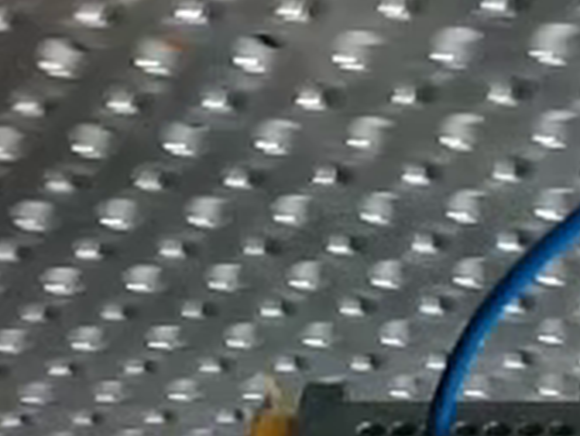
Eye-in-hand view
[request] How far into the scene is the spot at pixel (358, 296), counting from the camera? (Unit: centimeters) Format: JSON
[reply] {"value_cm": 25.5}
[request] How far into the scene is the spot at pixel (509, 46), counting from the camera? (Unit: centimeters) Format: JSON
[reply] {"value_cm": 20.7}
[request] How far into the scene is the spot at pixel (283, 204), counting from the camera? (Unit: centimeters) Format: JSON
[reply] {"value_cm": 24.0}
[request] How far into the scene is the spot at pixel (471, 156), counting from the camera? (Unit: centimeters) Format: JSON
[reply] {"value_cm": 22.4}
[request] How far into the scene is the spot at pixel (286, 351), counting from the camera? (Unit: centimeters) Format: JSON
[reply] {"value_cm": 27.0}
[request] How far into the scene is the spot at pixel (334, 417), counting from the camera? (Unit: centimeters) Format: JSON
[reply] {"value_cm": 11.9}
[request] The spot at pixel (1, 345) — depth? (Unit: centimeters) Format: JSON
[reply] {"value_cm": 28.3}
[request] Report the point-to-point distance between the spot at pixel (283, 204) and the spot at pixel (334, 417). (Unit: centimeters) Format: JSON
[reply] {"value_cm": 12.4}
